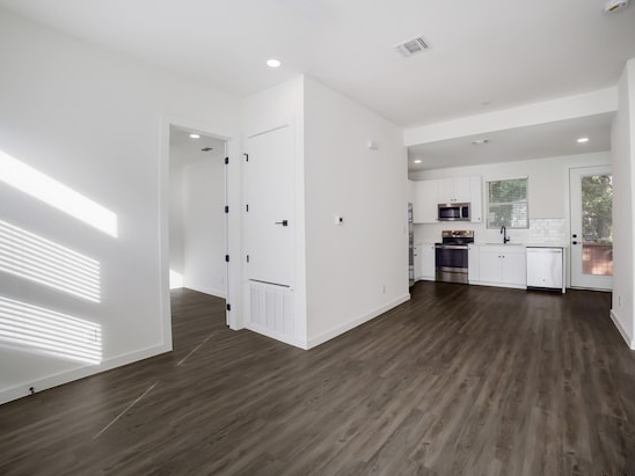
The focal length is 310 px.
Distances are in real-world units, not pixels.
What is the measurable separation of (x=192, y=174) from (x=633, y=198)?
7160 mm

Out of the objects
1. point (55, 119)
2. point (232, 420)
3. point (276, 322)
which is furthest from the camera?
point (276, 322)

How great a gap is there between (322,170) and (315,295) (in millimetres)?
1451

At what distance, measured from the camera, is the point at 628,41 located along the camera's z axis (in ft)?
8.80

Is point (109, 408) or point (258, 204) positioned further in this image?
point (258, 204)

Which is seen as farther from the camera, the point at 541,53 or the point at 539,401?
the point at 541,53

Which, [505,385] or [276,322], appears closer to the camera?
[505,385]

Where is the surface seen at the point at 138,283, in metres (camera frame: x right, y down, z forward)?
(-1.81, 0.46, 3.24)

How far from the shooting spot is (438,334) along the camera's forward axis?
12.4 ft

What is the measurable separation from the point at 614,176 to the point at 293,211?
163 inches

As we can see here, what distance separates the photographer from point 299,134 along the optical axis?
3.45 m

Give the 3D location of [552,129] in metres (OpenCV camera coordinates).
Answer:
(3.38, -1.57, 4.30)

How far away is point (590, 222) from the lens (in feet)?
19.5

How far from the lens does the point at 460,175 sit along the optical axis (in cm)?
741

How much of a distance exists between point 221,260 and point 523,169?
6.67 m

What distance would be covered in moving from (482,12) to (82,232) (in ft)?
12.6

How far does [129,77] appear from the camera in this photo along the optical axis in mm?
3162

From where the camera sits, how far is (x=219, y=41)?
2823 mm

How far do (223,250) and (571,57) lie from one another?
577 cm

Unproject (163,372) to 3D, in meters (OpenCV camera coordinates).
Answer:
(-1.42, 1.25, 2.97)

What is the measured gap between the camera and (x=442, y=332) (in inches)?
151

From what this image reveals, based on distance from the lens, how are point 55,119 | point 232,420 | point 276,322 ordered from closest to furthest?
point 232,420 → point 55,119 → point 276,322

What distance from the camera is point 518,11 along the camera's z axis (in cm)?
233
